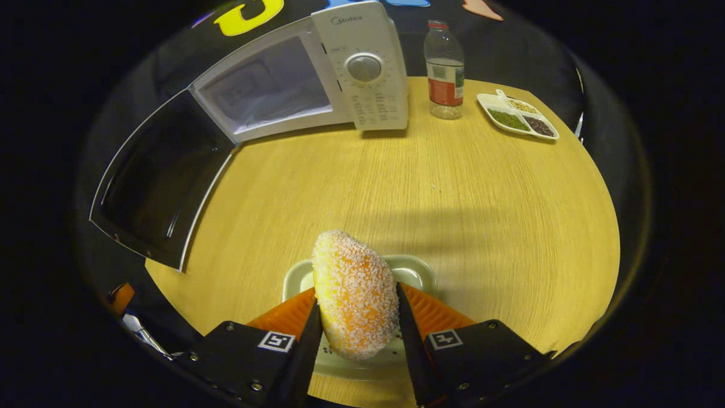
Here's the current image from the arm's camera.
Is the crumb-coated orange bun @ x=354, y=291 further back in the scene than the spot at pixel x=365, y=179? (yes/no)
No

If I'm looking through this camera, how far away is the bench @ x=454, y=192?
About 20 centimeters

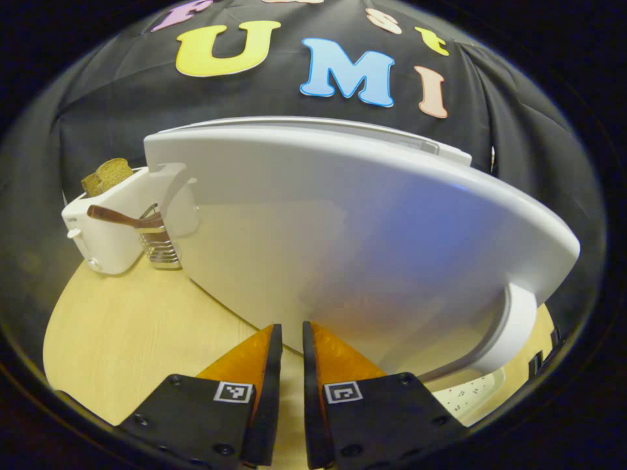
Is the spot at pixel x=252, y=329 further back in the scene than the spot at pixel x=148, y=185? (yes/no)
No

If I'm looking through this camera, how far away is the spot at pixel x=354, y=208?
About 8 centimeters

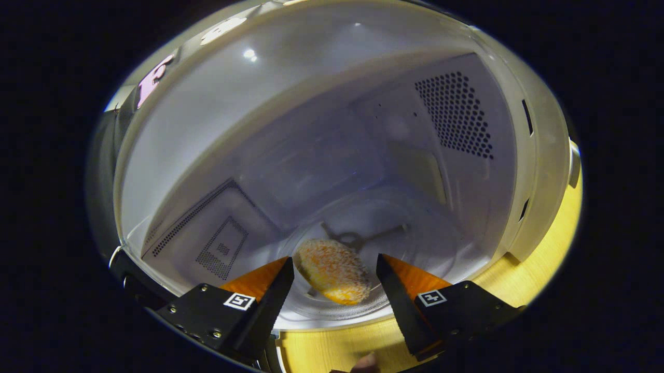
Is the spot at pixel x=412, y=297 further back in the scene than the spot at pixel x=337, y=230? (yes/no)
No

If I'm looking through this camera, how far away is the spot at pixel x=249, y=239?
About 26 centimeters

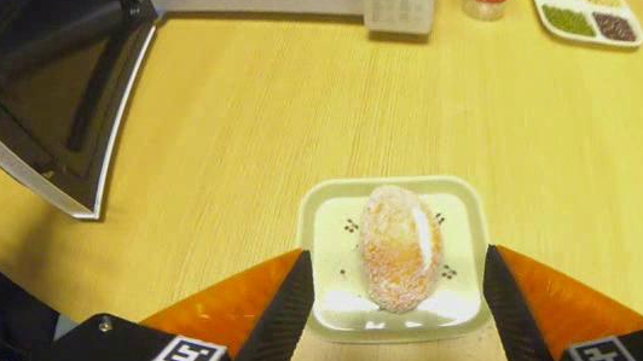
Is the light wooden table @ x=568, y=137 further back in the scene than the divided snack tray @ x=588, y=12? (yes/no)
No

If I'm looking through this camera, how far away is the spot at pixel x=504, y=75?
About 37 centimeters

